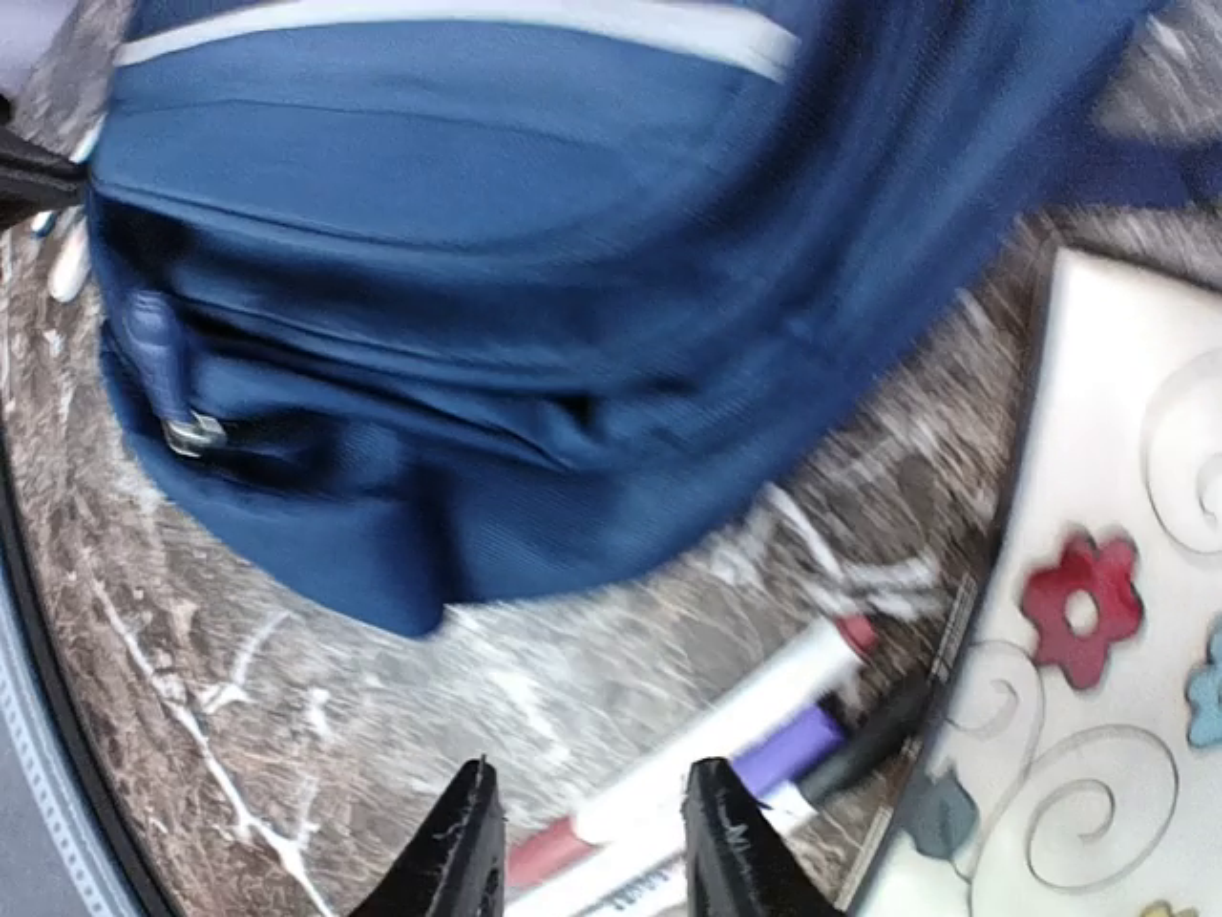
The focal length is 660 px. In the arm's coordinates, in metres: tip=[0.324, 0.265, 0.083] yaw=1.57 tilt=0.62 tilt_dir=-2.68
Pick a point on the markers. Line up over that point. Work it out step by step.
Markers: at (707, 736)
Where the gripper would land: (681, 687)
Error right in the image ≈ 0.008 m
Error up in the image ≈ -0.011 m
Image right, in the arm's axes = (cos(yaw), sin(yaw)) = (cos(1.57), sin(1.57)) = (0.001, 1.000)
Image up, in the arm's axes = (-sin(yaw), cos(yaw)) = (-1.000, 0.001)
Move = error right * image right + error up * image up = 0.008 * (0.001, 1.000) + (-0.011) * (-1.000, 0.001) = (0.011, 0.008) m
Target = tip + move = (0.324, 0.265) + (0.011, 0.008) = (0.335, 0.273) m
Length of the move = sqrt(0.011^2 + 0.008^2) = 0.014 m
Lined up to begin with (within 0.02 m)? 0.014 < 0.02, so yes
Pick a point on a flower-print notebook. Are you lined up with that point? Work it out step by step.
Flower-print notebook: at (1108, 631)
Where the gripper would land: (681, 687)
Error right in the image ≈ 0.108 m
Error up in the image ≈ 0.013 m
Image right, in the arm's axes = (cos(yaw), sin(yaw)) = (cos(1.57), sin(1.57)) = (0.001, 1.000)
Image up, in the arm's axes = (-sin(yaw), cos(yaw)) = (-1.000, 0.001)
Move = error right * image right + error up * image up = 0.108 * (0.001, 1.000) + 0.013 * (-1.000, 0.001) = (-0.013, 0.108) m
Target = tip + move = (0.324, 0.265) + (-0.013, 0.108) = (0.311, 0.373) m
Length of the move = sqrt((-0.013)^2 + 0.108^2) = 0.109 m
Lined up (within 0.02 m)? 0.109 >= 0.02, so no
